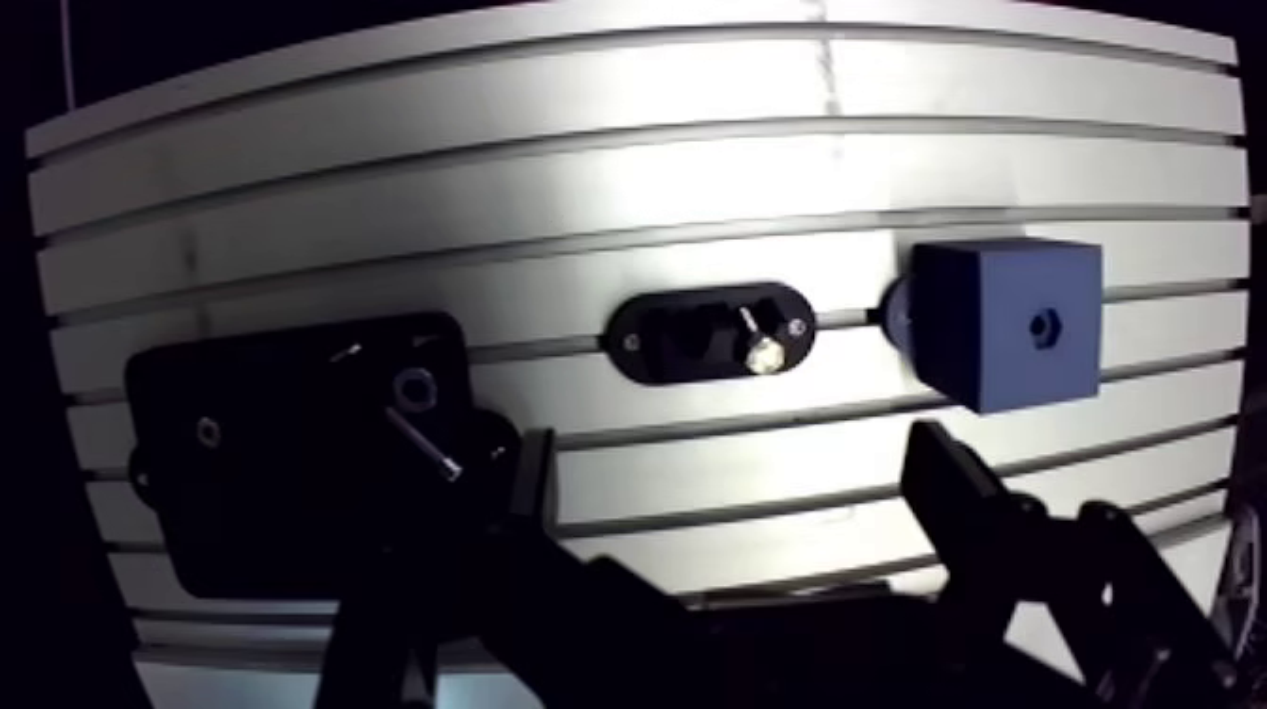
the small black oval holder at x=662, y=340 or the blue cube at x=1000, y=321 in front: the blue cube
the small black oval holder at x=662, y=340 measured width: 4.5 centimeters
sensor-to-silver bolt at x=762, y=346 distance: 30.7 centimeters
the small black oval holder at x=662, y=340 span: 10.8 centimeters
